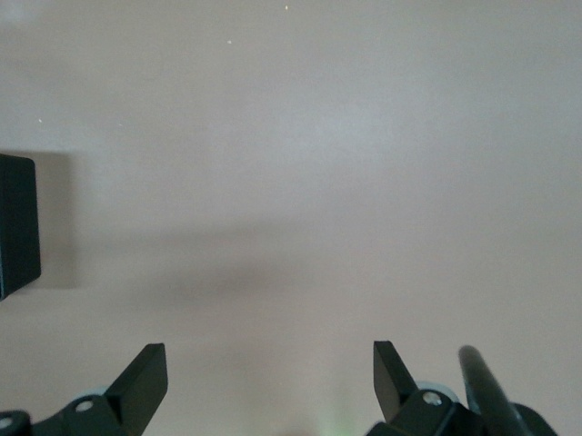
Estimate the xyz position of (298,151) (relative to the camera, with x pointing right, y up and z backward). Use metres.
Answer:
(0.010, 0.122, -0.630)

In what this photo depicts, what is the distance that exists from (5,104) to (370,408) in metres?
0.884

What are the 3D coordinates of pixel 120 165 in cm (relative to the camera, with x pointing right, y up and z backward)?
(-31.1, 9.7, -63.0)

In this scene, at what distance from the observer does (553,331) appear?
0.681m

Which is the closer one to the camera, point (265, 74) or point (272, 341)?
point (265, 74)

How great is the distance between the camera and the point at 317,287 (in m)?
0.664

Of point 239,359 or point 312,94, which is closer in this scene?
point 312,94

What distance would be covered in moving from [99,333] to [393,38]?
767 millimetres

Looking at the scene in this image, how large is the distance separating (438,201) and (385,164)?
121 millimetres

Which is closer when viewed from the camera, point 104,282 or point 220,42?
point 220,42

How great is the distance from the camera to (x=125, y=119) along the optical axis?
619mm

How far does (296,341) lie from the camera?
678 millimetres

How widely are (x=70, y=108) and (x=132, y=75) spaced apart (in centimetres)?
12.5

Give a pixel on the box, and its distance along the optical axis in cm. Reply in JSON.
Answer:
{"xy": [19, 227], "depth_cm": 58.3}

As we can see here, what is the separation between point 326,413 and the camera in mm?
699

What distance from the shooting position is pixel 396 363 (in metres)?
0.125

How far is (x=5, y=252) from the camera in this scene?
54.9cm

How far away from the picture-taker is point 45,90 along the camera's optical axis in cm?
61.1
